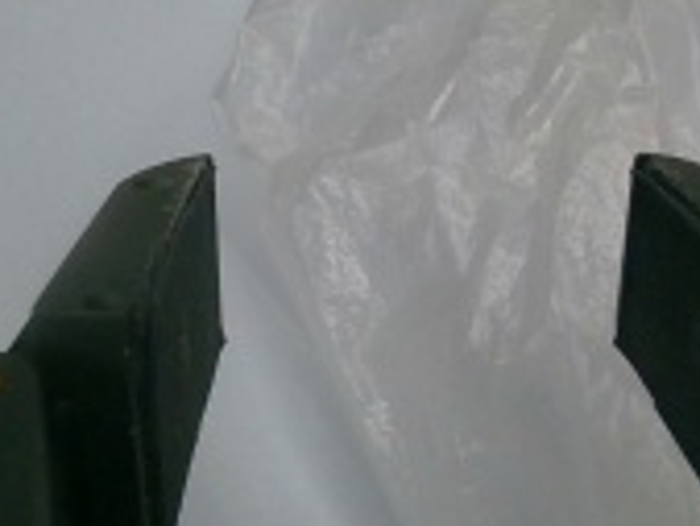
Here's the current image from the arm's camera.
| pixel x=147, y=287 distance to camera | 0.076 metres |
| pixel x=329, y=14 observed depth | 0.160 metres |
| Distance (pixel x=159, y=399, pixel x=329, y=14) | 0.102 metres |
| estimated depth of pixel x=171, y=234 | 0.085 metres |
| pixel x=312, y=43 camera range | 0.160 metres |
